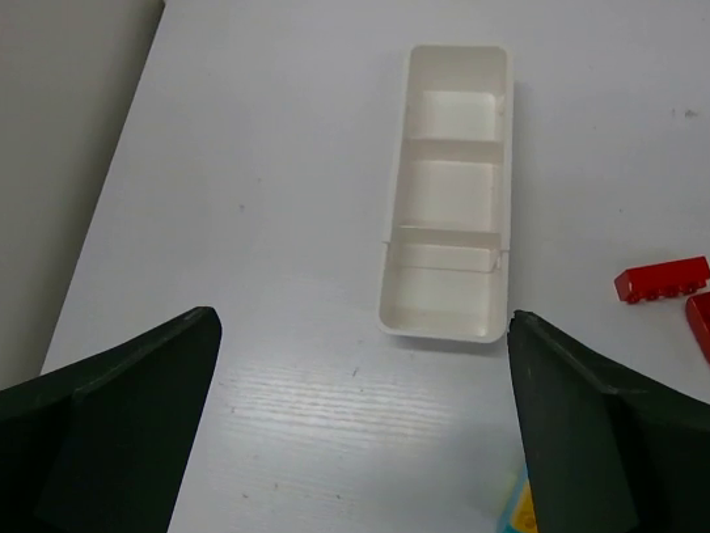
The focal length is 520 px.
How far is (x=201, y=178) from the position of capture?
523 millimetres

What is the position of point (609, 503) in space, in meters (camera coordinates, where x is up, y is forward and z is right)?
(-0.037, 0.078, 0.040)

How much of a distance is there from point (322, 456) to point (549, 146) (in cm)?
34.8

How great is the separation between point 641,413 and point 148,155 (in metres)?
0.553

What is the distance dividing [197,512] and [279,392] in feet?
0.375

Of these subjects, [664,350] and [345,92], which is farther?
[345,92]

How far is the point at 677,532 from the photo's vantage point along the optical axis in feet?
0.207

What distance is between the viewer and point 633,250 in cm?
43.7

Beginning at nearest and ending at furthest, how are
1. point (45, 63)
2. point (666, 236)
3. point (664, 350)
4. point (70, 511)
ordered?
1. point (70, 511)
2. point (664, 350)
3. point (666, 236)
4. point (45, 63)

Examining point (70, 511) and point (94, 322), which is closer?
point (70, 511)

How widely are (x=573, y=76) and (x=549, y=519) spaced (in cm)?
49.6

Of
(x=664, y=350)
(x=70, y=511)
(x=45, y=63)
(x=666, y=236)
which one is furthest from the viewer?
(x=45, y=63)

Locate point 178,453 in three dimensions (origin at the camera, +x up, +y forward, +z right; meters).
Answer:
(-0.045, 0.124, -0.042)

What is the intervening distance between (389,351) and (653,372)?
0.703ft

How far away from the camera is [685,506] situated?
2.32 inches

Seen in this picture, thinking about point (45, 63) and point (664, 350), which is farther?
point (45, 63)

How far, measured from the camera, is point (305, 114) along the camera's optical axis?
1.742 feet

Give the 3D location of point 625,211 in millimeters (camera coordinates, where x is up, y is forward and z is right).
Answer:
(50, 449, 243)

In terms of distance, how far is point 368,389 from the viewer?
432 millimetres

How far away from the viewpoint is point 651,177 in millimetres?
456

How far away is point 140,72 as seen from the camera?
0.615 metres

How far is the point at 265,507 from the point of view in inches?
16.28

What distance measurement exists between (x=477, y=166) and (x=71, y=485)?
0.447m
